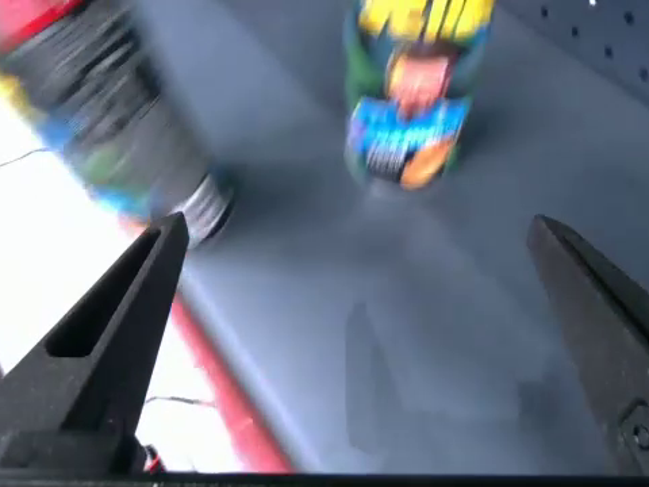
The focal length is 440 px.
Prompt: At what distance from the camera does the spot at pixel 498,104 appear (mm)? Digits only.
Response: 279

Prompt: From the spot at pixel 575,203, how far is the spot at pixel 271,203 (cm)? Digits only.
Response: 17.1

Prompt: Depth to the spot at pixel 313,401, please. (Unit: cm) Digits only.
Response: 21.0

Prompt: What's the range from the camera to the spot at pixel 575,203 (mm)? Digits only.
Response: 248

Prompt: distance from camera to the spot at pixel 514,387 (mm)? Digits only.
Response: 209

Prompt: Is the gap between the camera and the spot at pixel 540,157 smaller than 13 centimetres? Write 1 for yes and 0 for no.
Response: 0

